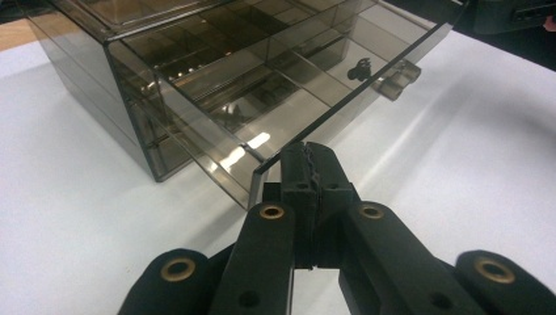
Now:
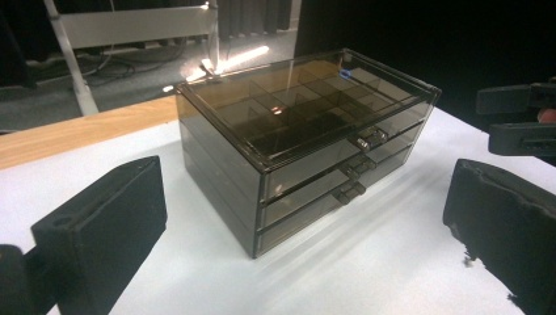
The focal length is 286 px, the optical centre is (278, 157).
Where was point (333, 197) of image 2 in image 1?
[255, 98]
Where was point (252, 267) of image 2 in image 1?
[157, 191]
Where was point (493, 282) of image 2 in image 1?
[439, 168]
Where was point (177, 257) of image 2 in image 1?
[56, 194]
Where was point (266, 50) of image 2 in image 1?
out of view
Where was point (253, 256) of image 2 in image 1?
[158, 179]
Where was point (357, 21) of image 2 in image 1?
out of view
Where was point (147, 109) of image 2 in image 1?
[19, 30]
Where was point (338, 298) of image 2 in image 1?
hidden
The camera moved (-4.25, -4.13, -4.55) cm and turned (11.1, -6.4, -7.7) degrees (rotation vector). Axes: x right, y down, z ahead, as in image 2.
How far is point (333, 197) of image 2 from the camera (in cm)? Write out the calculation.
In image 1: (255, 98)
Lens distortion: small
With the camera's turn undone = (255, 98) rotated by (-11.1, 6.4, 7.7) degrees = (291, 154)
Disparity in y = 154 − 197 = -43 px
Pixels from centre = 154 − 157 = -3 px
Depth = (focal length × move down − pixels from centre × move ahead) ÷ disparity = (286 × (-4.13) − (-3) × (-4.55)) ÷ (-43) = (-1181.18 − 13.65) ÷ (-43) = -1194.83 ÷ (-43) = 27.8 cm
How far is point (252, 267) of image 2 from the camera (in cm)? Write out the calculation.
In image 1: (157, 191)
Lens distortion: small
With the camera's turn undone = (157, 191) rotated by (-11.1, 6.4, 7.7) degrees = (182, 232)
Disparity in x = 182 − 252 = -70 px
Pixels from centre = 182 − 278 = -96 px
Depth = (focal length × move right − pixels from centre × move ahead) ÷ disparity = (286 × (-4.25) − (-96) × (-4.55)) ÷ (-70) = (-1215.5 − 436.8) ÷ (-70) = -1652.3 ÷ (-70) = 23.6 cm
